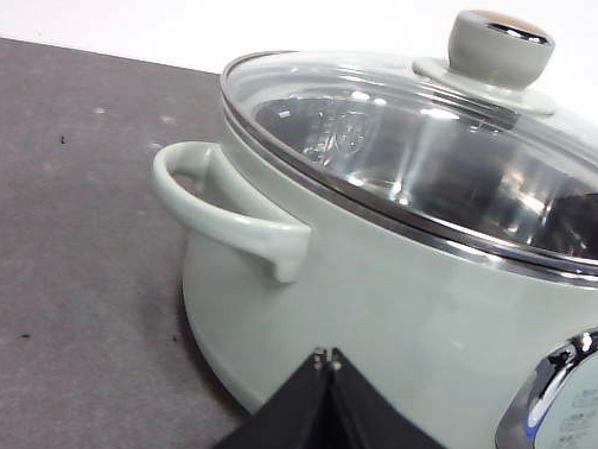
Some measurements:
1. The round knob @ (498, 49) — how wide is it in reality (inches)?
1.7
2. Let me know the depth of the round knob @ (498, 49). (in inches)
9.1
